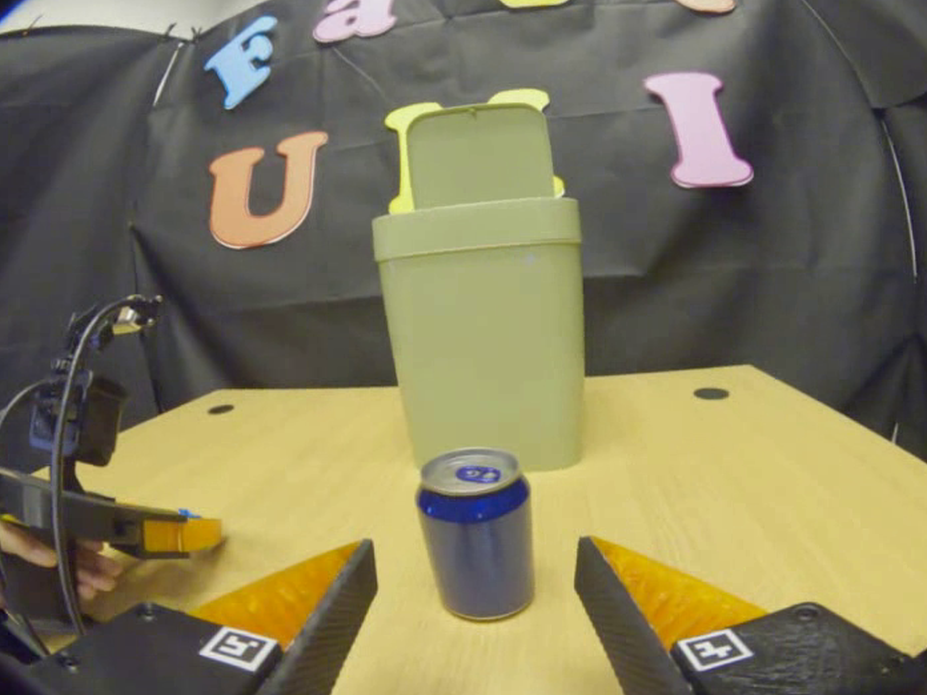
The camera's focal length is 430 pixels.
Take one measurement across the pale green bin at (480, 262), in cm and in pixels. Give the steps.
Physical span ≈ 18.8 cm
Edge pixels: (390, 338), (583, 332)
Apparent span = √((583 − 390)² + (338 − 332)²) = 193 px
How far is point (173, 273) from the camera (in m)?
0.844
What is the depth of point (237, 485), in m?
0.420
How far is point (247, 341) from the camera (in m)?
0.876
